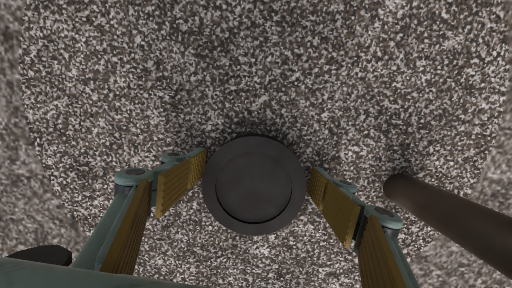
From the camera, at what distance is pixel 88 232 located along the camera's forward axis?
0.231 meters

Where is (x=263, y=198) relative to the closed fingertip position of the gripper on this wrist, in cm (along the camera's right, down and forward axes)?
(0.7, 2.4, -0.6)

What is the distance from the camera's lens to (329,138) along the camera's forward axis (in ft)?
0.675

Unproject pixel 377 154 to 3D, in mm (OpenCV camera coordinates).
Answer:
(141, 12, 208)

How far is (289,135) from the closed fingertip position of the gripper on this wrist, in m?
0.058

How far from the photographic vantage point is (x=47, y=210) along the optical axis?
0.743 ft

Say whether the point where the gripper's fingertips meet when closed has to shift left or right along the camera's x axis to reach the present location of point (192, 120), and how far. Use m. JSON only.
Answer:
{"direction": "left", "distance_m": 0.074}

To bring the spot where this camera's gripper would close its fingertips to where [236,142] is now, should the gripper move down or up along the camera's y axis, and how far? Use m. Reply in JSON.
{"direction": "up", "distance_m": 0.036}

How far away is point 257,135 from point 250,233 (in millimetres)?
107

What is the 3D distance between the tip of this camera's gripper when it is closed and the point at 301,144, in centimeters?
6.2

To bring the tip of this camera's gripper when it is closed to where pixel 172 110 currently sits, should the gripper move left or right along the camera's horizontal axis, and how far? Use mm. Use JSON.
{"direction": "left", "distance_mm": 96}

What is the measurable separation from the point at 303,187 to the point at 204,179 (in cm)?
10.3

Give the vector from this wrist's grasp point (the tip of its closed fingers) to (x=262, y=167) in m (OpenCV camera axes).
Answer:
(0.005, -0.010, -0.011)

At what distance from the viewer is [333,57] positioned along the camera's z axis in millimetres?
191

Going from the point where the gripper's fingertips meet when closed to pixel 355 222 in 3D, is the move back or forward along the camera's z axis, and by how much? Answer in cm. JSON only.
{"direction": "back", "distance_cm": 7.4}

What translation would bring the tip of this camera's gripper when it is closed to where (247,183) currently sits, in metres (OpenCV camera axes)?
(-0.010, 0.007, -0.008)

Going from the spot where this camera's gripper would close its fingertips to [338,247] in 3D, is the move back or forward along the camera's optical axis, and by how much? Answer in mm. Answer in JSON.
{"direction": "forward", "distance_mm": 32}

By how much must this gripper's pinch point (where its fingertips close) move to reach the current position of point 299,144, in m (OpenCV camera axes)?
(0.049, -0.034, 0.010)

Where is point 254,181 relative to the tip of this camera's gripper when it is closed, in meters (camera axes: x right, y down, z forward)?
(-0.003, 0.005, -0.009)

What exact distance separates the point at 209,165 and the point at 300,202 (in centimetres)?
10.3
